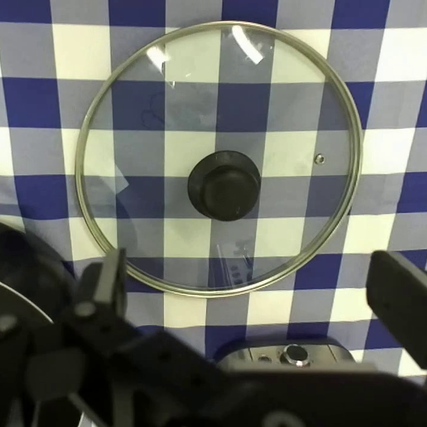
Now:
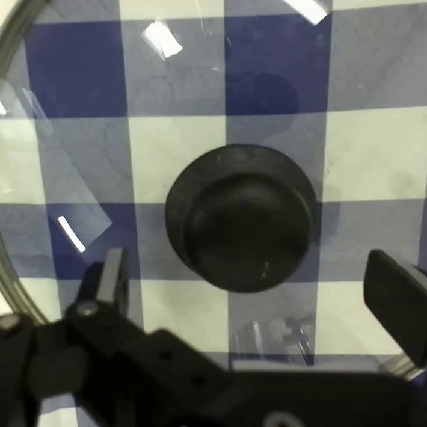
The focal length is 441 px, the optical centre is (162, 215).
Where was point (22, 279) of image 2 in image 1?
[96, 219]
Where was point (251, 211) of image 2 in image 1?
[232, 184]
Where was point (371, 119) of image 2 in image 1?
[286, 136]
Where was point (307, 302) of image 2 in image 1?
[251, 230]
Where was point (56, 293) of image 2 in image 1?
[115, 227]
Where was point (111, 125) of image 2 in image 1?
[155, 136]
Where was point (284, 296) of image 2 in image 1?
[240, 226]
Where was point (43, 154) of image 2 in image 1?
[115, 149]
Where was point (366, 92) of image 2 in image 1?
[285, 123]
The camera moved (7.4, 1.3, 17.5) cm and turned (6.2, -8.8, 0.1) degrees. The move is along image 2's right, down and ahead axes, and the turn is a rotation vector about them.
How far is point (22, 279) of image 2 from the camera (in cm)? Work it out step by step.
Same point in image 1: (96, 219)
Lens distortion: small
With the camera's turn undone = (96, 219) rotated by (-6.2, 8.8, -0.1) degrees = (164, 267)
Shift in x = 164 − 22 = 142 px
Pixels from centre = 164 − 162 = 2 px
Depth = (focal length × move right − pixels from centre × move ahead) ÷ shift = (441 × 7.4 − 2 × 17.5) ÷ 142 = (3263.4 − 35) ÷ 142 = 3228.4 ÷ 142 = 22.7 cm
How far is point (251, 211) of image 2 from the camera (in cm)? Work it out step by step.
Same point in image 1: (232, 184)
Lens distortion: small
With the camera's turn undone = (232, 184) rotated by (-6.2, 8.8, -0.1) degrees = (304, 231)
Shift in x = 304 − 251 = 53 px
Pixels from centre = 304 − 162 = 142 px
Depth = (focal length × move right − pixels from centre × move ahead) ÷ shift = (441 × 7.4 − 142 × 17.5) ÷ 53 = (3263.4 − 2485) ÷ 53 = 778.4 ÷ 53 = 14.7 cm
